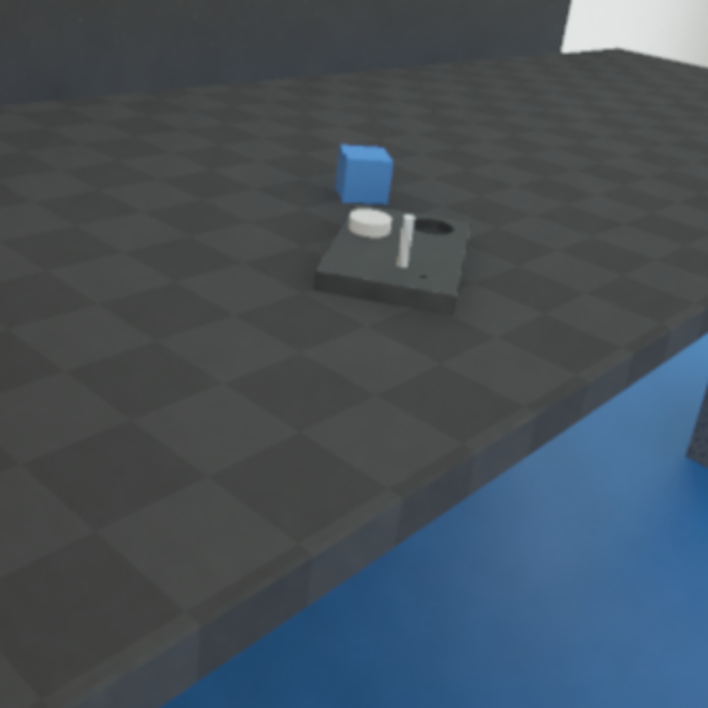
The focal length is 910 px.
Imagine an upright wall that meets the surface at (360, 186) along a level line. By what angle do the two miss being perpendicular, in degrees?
90
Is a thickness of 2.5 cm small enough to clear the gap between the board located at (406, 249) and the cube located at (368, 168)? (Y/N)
Y.
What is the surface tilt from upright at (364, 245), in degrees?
89
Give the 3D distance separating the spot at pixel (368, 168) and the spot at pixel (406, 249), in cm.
16.8
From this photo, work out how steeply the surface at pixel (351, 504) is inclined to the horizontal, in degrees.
0
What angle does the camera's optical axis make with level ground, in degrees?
28
